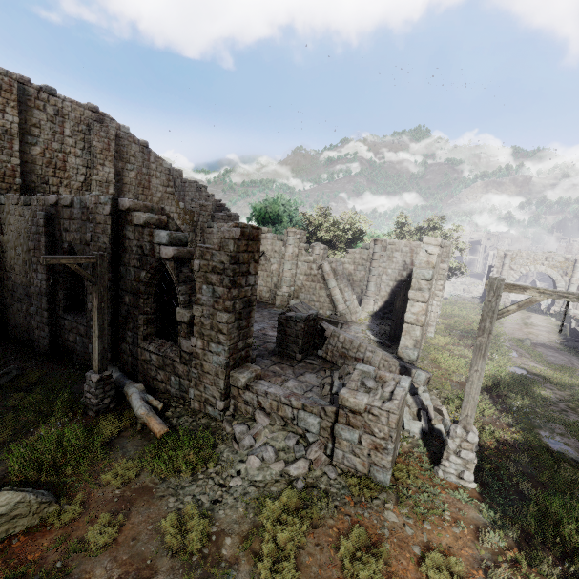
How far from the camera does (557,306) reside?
31.3 metres

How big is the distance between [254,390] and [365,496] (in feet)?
12.3

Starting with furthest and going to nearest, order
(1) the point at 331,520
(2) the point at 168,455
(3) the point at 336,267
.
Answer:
(3) the point at 336,267
(2) the point at 168,455
(1) the point at 331,520

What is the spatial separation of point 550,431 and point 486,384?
3251mm

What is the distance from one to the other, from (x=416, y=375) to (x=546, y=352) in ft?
40.0

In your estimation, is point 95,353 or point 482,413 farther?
point 482,413

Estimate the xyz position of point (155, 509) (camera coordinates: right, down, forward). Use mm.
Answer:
(-2596, 4278, 5819)

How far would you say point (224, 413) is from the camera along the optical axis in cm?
897

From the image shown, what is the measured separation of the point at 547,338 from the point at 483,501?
19.6 meters

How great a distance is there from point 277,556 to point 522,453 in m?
7.46

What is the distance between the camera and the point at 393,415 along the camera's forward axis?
6.54m

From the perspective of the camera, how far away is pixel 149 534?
5316 millimetres

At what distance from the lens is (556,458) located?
27.4ft

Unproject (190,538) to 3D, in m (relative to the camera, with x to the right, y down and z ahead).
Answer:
(-1.72, 4.31, 5.19)

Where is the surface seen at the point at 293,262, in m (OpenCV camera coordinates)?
(0.27, -2.03, 23.36)

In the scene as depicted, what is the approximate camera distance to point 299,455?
712 centimetres

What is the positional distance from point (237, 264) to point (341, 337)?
257 inches

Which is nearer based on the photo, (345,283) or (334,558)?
(334,558)

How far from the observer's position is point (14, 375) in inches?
424

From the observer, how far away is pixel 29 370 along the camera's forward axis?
1149cm

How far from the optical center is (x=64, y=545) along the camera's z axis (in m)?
5.06

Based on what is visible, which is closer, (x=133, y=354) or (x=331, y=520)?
(x=331, y=520)

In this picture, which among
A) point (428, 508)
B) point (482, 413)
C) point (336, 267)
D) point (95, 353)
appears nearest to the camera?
point (428, 508)
